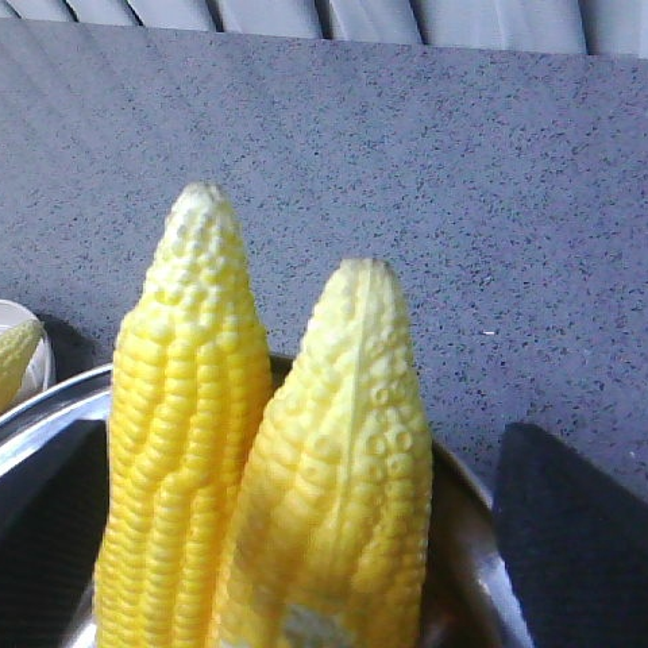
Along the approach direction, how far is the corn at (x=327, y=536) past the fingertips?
10 mm
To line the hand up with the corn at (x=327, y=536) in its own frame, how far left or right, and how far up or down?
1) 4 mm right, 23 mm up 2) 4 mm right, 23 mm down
2
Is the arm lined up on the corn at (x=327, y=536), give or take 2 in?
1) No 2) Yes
2
